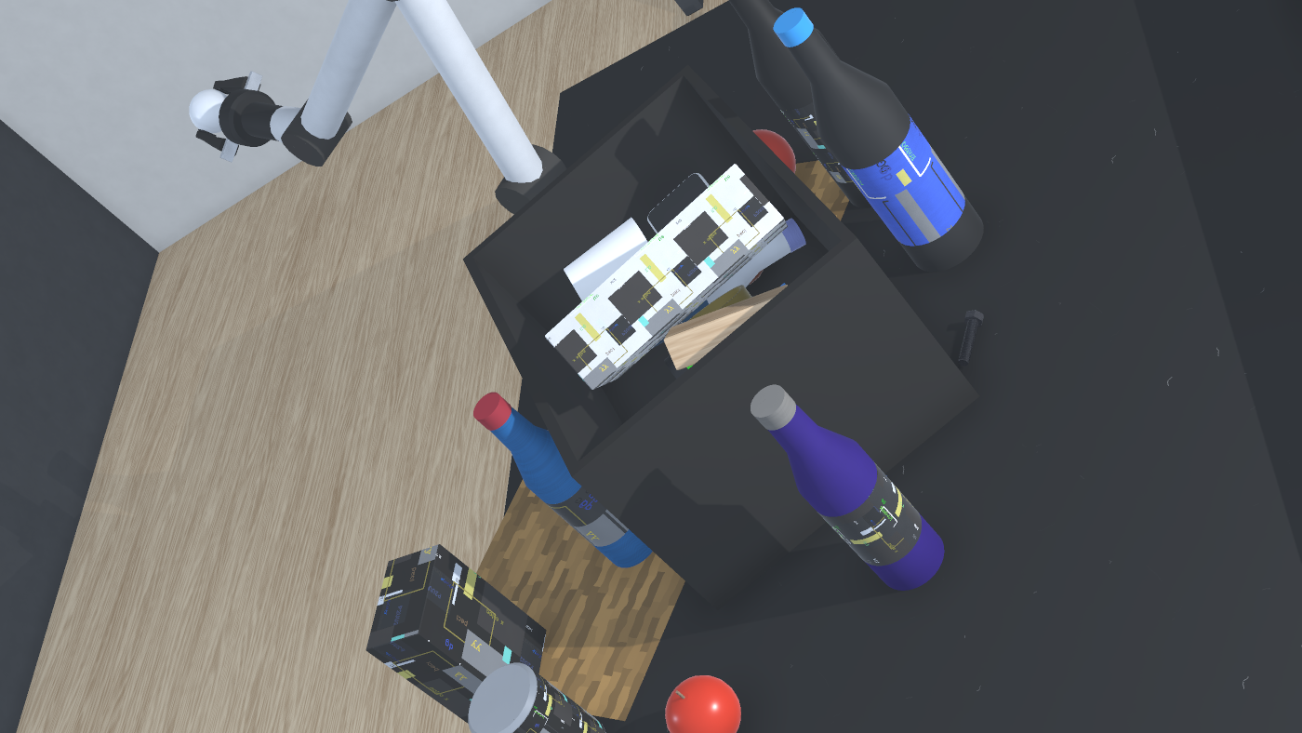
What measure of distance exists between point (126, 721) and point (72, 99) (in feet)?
6.88

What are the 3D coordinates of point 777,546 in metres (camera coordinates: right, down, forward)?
(0.112, 0.159, 1.397)

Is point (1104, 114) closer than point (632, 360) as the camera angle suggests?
No

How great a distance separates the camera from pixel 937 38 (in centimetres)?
174.6

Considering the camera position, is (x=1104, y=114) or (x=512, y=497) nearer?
(x=1104, y=114)

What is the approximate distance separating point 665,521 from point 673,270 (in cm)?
21.3

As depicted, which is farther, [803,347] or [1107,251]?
[1107,251]

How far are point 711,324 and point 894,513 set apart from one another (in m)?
0.24

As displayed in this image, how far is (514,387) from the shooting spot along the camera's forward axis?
3.54m

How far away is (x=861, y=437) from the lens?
1.36 meters

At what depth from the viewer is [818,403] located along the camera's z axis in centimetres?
133.0

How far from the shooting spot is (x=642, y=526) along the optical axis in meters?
1.34

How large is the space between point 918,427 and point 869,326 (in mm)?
125

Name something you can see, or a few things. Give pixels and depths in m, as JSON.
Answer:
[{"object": "box", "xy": [667, 279], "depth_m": 1.315}]

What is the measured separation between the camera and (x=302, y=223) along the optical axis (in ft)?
15.50

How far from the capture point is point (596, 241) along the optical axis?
5.366 ft

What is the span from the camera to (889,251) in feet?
5.17

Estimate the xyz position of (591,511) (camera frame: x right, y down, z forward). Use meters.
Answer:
(-0.055, 0.134, 1.460)
